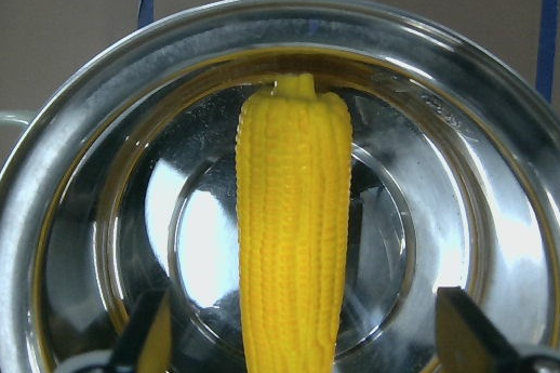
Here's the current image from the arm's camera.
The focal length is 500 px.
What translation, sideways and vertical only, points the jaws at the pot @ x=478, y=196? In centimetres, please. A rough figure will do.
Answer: Shift it 9cm to the right and 2cm up.
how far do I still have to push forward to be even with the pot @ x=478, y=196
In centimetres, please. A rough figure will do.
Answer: 7cm from the fingertips.
